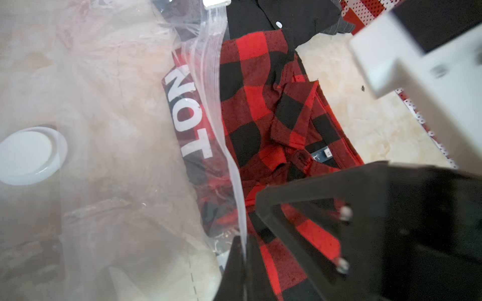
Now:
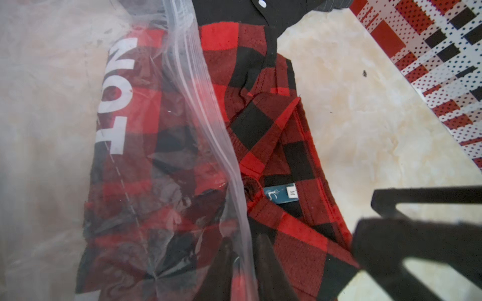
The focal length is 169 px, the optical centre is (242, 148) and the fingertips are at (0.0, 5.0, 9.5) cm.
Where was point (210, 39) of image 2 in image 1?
[244, 50]
